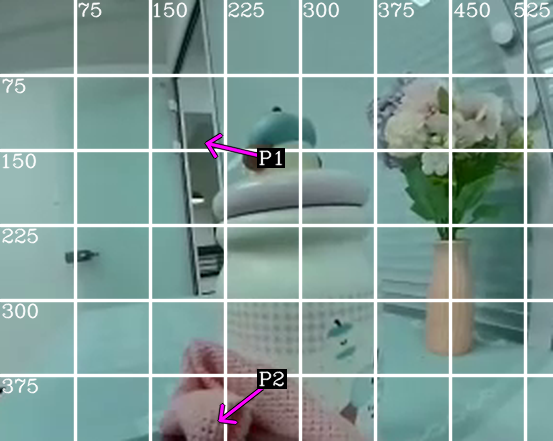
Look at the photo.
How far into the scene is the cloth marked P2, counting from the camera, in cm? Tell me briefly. 8.0 cm or so.
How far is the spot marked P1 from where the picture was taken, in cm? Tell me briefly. 230.5 cm or so.
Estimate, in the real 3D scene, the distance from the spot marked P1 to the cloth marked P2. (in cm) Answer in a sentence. It comes to 238.9 cm.
